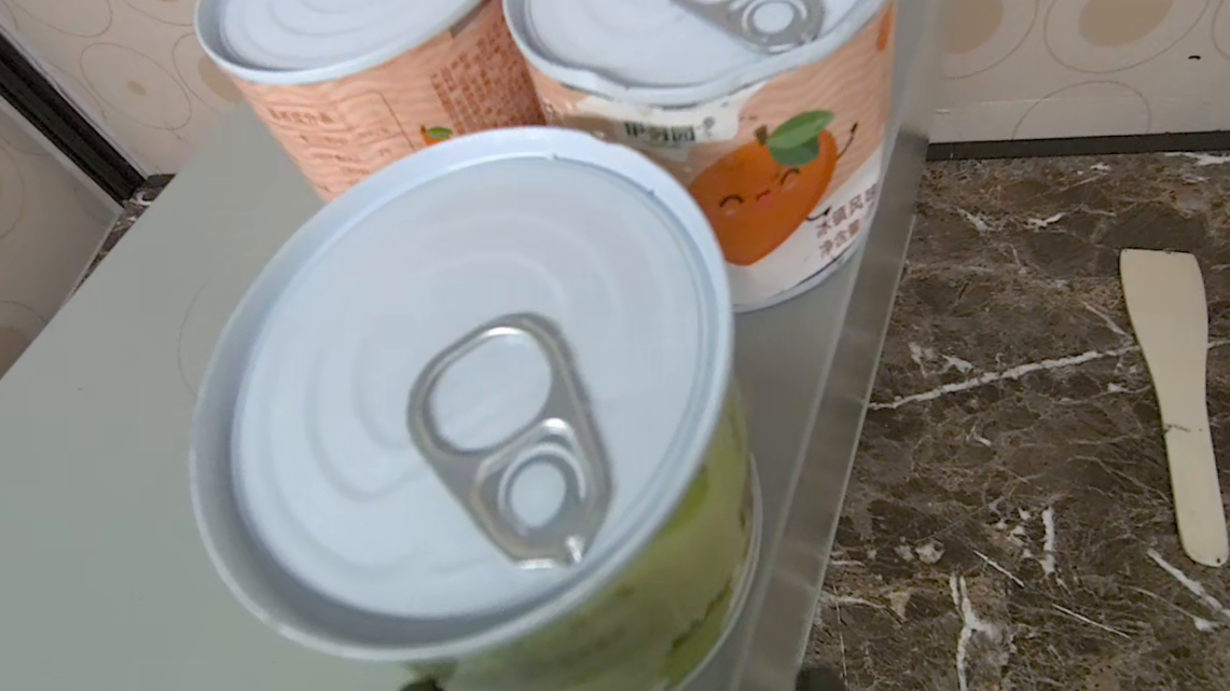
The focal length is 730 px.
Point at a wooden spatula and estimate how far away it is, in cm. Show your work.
Pixel: (1163, 280)
Opposite edges: (1156, 251), (1219, 565)
Size in the image = √((1219 - 1156)² + (565 - 251)²) = 320 px
Actual size ≈ 21.0 cm
Distance from the camera = focal length · actual size / size in the image = 730 · 21.0 / 320 = 47.9 cm
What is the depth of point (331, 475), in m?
0.09
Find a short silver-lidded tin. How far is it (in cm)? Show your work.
Pixel: (473, 486)
Opposite edges: (402, 663), (610, 146)
Size in the image = √((610 - 402)² + (663 - 146)²) = 557 px
Actual size ≈ 7.1 cm
Distance from the camera = focal length · actual size / size in the image = 730 · 7.1 / 557 = 9.3 cm
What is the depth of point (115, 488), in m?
0.17
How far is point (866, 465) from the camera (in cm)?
49.5
